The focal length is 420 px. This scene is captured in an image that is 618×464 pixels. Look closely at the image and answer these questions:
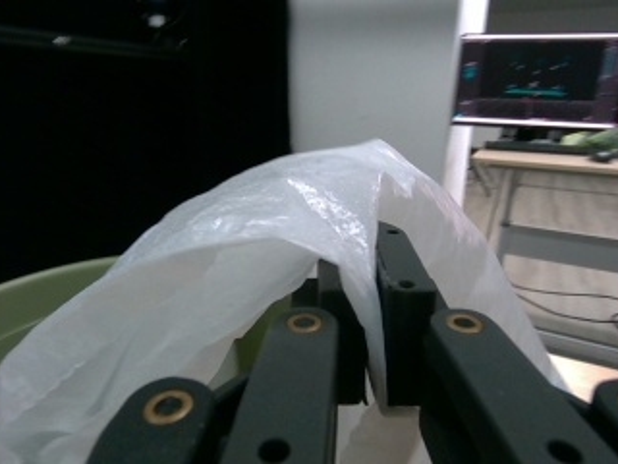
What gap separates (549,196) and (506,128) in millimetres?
2536

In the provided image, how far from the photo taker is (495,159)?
4.693 feet

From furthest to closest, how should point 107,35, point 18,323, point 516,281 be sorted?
1. point 516,281
2. point 107,35
3. point 18,323

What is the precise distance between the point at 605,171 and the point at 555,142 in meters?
0.493

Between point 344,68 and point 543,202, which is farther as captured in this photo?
point 543,202

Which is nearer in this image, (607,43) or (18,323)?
(18,323)

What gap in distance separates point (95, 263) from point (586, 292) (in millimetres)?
2322

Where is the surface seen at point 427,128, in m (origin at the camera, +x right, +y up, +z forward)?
(0.505, 0.438, 1.764)

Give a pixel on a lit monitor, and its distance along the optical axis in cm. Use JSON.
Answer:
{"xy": [589, 78], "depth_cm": 154.3}

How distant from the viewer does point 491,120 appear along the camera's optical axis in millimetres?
1713

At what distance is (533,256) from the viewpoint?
178.3 cm

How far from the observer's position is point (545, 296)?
2.007m

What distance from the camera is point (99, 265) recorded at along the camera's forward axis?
0.993 feet

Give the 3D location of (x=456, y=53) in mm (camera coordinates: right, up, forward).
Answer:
(587, 709, 1641)

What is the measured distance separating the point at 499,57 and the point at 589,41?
311 mm

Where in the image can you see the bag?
(232, 252)

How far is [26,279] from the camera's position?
0.915 feet

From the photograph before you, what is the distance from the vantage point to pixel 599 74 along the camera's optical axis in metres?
1.528

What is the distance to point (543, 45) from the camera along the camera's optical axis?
157.0 cm
